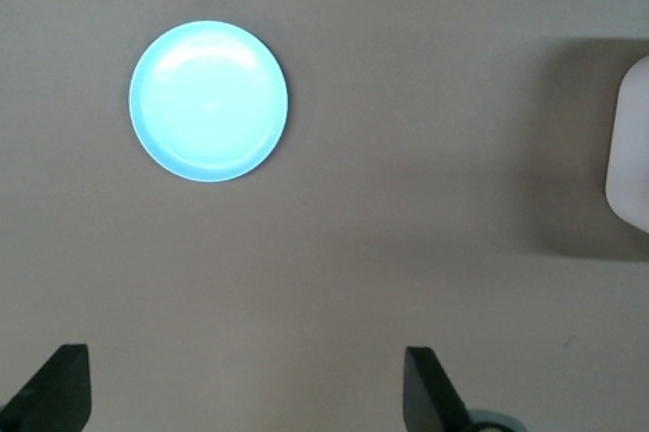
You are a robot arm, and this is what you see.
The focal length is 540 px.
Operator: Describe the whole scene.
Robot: A plain grey-brown surface is seen from above, with a shiny light-blue round plate at the upper left. A white object with rounded corners is cut off by the right edge and has a soft shadow beside it. Two black gripper fingers reach in from the bottom.
Operator: I want to know how far the empty light-blue plate seen at (210, 102) is from the camera. (Unit: millimetres) No need to be exact.
Robot: About 627 millimeters.
Operator: The empty light-blue plate seen at (210, 102) width in millimetres? No need to be exact.
Robot: About 187 millimeters.
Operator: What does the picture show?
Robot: A round light-blue plate on a plain grey-brown surface, with a white object partly in view at the right and dark gripper fingers at the bottom.
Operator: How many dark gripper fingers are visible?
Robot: Two
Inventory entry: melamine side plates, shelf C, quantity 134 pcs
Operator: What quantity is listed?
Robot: 134 pcs
